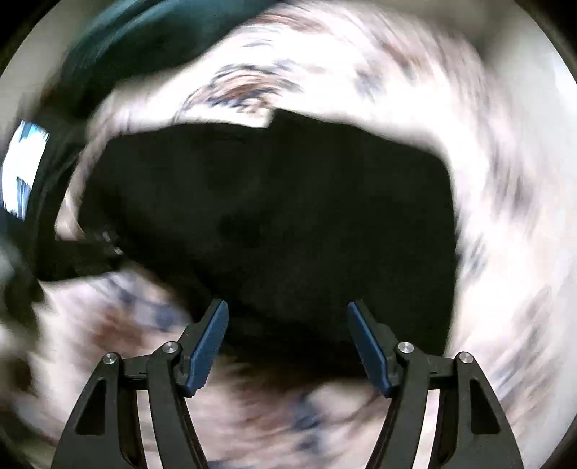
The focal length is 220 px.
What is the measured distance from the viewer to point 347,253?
0.240m

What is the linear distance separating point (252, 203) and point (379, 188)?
0.163 metres

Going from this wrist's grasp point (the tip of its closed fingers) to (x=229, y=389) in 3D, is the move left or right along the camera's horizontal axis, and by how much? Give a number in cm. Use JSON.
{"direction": "left", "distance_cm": 7.0}

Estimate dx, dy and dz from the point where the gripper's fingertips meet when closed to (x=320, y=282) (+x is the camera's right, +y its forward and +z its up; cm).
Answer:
(3.3, 10.0, -0.5)

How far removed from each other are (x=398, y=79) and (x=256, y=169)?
1.380ft

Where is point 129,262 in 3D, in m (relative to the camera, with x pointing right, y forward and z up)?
(-0.228, 0.260, -0.028)

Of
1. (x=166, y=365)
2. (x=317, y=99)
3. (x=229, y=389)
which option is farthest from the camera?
(x=317, y=99)

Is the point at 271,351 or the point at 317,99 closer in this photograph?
the point at 271,351

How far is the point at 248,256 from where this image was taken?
0.245m

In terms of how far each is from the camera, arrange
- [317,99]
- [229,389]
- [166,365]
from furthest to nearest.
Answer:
[317,99] > [229,389] > [166,365]

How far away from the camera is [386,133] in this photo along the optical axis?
0.319m

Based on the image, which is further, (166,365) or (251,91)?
(251,91)

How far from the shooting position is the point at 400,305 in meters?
0.218

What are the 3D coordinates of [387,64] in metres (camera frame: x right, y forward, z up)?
(0.252, 0.383, 0.453)

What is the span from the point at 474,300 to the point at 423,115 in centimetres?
35.9

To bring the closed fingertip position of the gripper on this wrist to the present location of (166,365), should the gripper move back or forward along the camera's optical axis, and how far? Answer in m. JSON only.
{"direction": "back", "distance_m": 0.063}

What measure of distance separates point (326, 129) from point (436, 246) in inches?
9.13

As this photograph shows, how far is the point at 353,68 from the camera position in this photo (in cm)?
37.5

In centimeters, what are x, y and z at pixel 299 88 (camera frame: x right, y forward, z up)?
(2.3, 35.5, 29.8)

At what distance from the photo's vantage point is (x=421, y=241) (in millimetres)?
241

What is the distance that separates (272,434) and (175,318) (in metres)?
0.190

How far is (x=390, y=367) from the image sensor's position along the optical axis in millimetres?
70

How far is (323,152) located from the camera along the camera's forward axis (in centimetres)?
28.9

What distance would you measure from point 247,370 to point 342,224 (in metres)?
0.202

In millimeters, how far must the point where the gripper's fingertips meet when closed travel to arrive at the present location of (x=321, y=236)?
131

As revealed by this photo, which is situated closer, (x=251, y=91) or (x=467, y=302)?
(x=467, y=302)

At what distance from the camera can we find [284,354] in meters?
0.225
